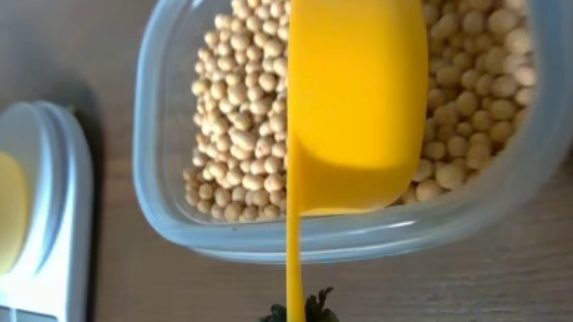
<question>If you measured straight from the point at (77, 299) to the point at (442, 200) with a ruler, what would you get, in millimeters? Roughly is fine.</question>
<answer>Around 281 millimeters</answer>
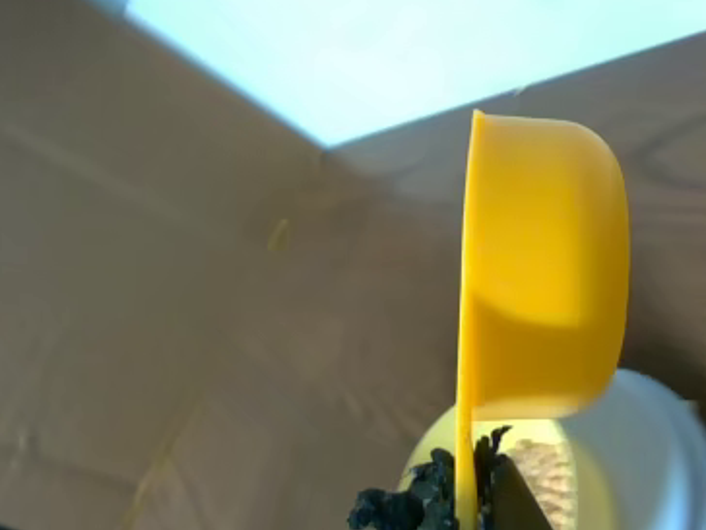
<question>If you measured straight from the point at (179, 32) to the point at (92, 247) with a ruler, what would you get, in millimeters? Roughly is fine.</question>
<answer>Around 328 millimeters</answer>
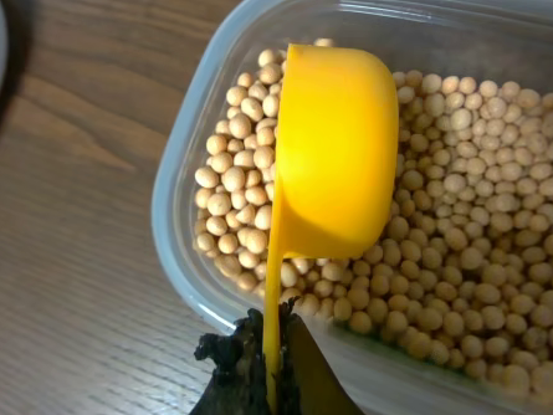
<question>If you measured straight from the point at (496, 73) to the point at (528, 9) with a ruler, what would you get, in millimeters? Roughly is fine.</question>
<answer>Around 26 millimeters</answer>
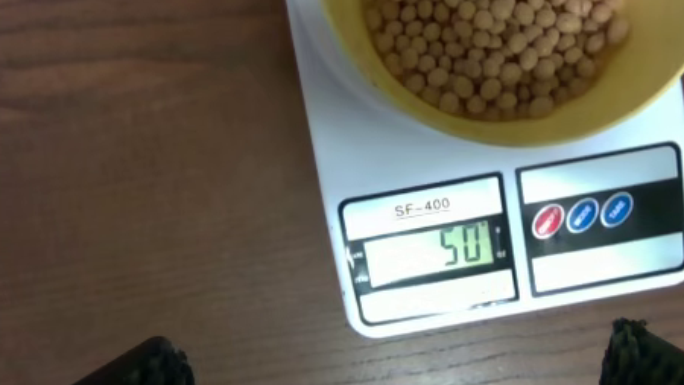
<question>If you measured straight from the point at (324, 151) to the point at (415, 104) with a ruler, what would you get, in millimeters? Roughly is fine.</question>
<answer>Around 58 millimeters</answer>
